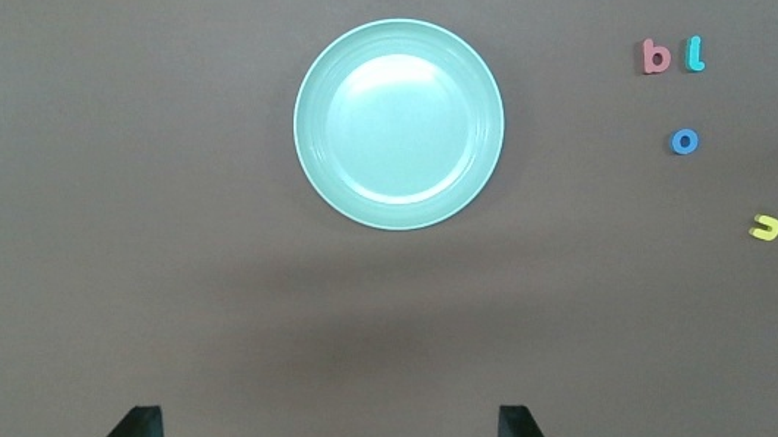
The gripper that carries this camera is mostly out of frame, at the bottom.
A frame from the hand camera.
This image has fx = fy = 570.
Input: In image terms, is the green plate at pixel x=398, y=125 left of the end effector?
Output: Nope.
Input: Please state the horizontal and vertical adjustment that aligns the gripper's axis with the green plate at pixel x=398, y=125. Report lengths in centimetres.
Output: Right 3.9 centimetres, then up 10.4 centimetres.
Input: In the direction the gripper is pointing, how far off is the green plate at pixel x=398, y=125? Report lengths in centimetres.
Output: Roughly 40.1 centimetres.
